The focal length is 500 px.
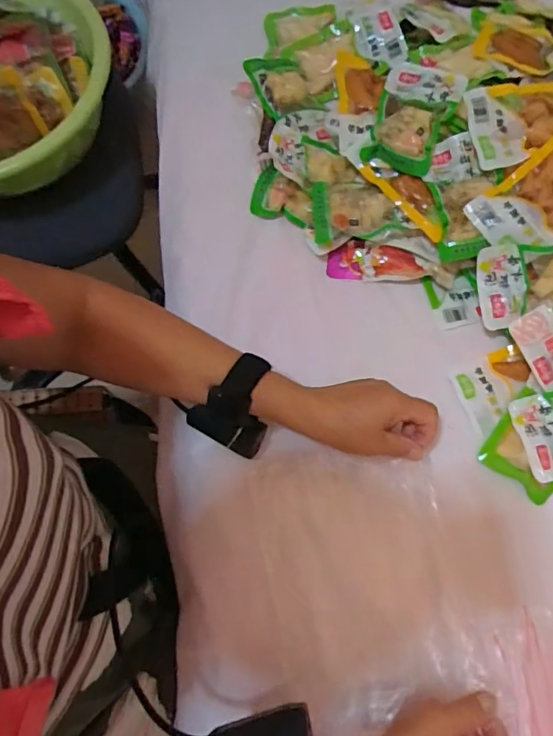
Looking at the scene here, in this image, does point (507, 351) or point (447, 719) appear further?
point (507, 351)

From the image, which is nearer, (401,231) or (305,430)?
(305,430)

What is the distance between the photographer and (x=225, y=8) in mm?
729

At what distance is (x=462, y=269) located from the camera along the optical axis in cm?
53.6

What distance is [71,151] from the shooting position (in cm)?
65.3

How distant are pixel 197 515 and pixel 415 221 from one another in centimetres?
36.3

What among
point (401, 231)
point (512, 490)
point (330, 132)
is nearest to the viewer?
point (512, 490)

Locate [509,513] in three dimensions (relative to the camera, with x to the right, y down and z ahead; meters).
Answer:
(0.218, 0.136, 0.463)

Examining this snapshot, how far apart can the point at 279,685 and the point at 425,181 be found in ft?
1.59

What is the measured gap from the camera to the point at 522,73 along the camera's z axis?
1.815 feet

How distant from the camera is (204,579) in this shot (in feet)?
1.47

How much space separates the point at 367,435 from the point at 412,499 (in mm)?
88

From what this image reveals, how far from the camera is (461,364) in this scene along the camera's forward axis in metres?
0.50

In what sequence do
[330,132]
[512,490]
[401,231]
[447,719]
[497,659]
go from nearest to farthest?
[447,719], [497,659], [512,490], [401,231], [330,132]

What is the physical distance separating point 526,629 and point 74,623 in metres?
0.38

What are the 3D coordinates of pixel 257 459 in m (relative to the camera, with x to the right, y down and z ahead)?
(-0.018, 0.087, 0.476)

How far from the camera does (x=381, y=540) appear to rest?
446mm

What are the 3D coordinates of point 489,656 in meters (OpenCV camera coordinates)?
(0.174, 0.236, 0.401)

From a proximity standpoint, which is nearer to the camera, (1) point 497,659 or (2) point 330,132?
(1) point 497,659

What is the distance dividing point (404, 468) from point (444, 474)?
0.140 ft

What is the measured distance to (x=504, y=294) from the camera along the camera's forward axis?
491mm

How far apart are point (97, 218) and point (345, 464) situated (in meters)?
0.51

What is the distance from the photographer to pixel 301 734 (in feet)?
1.05
